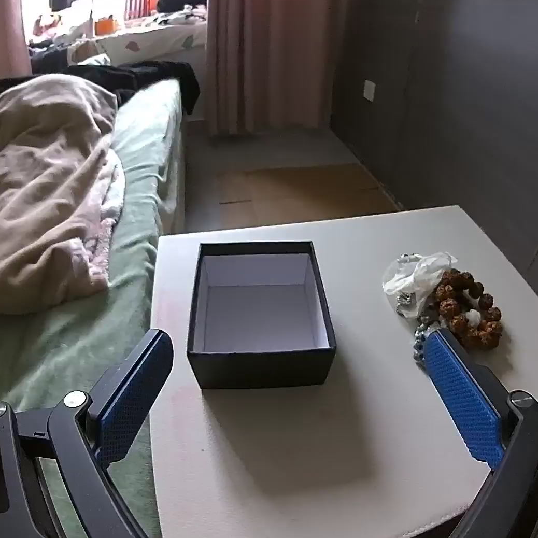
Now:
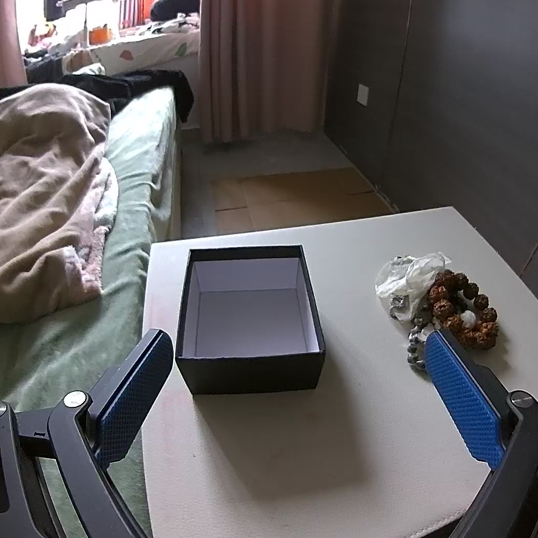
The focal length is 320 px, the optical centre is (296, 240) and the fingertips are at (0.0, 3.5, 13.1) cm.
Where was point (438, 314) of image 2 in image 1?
[444, 313]
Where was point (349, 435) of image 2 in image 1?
[356, 431]
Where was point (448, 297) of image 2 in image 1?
[454, 296]
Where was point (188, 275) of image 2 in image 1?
[199, 269]
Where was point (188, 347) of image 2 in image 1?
[198, 342]
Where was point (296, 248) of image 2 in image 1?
[306, 243]
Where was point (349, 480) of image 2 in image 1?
[356, 476]
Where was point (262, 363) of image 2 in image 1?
[272, 359]
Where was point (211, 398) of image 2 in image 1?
[221, 393]
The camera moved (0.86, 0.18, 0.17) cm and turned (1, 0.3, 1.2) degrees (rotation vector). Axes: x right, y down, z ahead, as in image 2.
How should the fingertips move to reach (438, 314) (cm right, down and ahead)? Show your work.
Match in image 1: (444, 313)
Lens distortion: too large to triangulate
Depth by eye: about 26.7 cm
Right of the camera: about 13.0 cm
Down from the camera: about 6.8 cm
From the fingertips = (right, down, depth) - fingertips = (13.0, 6.8, 26.7) - (0.0, 3.5, 13.1) = (13.0, 3.3, 13.6) cm
Would the fingertips close on that exact spot? no
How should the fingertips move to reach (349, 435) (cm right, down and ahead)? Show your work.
Match in image 1: (356, 431)
Lens distortion: too large to triangulate
Depth by eye: about 20.8 cm
Right of the camera: about 4.0 cm
Down from the camera: about 14.8 cm
From the fingertips = (right, down, depth) - fingertips = (4.0, 14.8, 20.8) - (0.0, 3.5, 13.1) = (4.0, 11.3, 7.7) cm
Would the fingertips close on that exact spot? no
